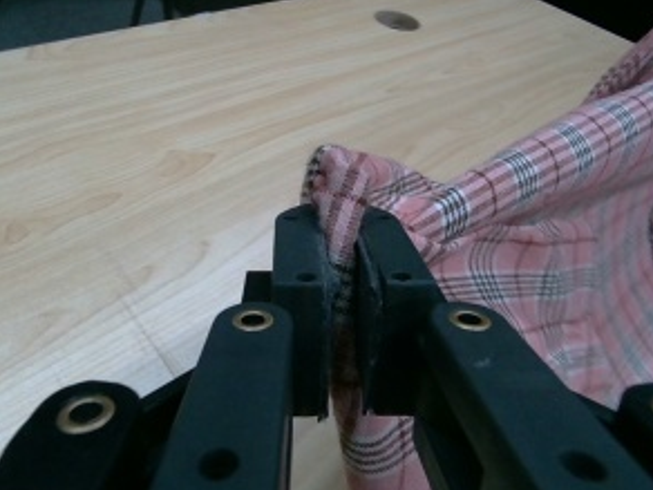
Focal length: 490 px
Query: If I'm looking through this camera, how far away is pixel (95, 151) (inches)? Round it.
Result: 12 inches
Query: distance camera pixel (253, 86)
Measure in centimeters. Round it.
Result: 38 centimeters
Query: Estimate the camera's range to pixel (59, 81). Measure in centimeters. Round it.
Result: 34 centimeters
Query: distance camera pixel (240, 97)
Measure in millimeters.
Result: 364 millimeters
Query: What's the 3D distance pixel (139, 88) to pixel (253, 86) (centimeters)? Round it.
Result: 9 centimeters
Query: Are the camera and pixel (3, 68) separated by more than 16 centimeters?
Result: yep
